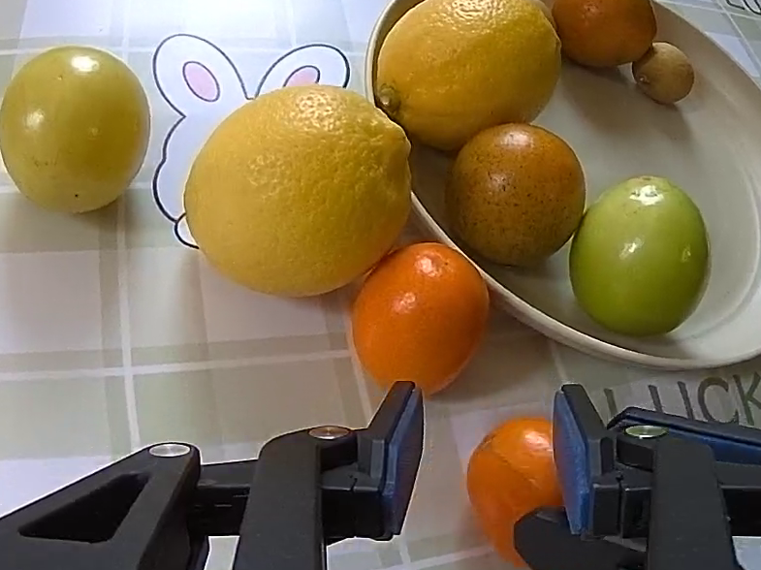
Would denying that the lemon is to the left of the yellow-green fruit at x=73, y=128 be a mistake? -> no
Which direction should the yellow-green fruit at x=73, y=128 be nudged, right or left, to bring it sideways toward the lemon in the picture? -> right
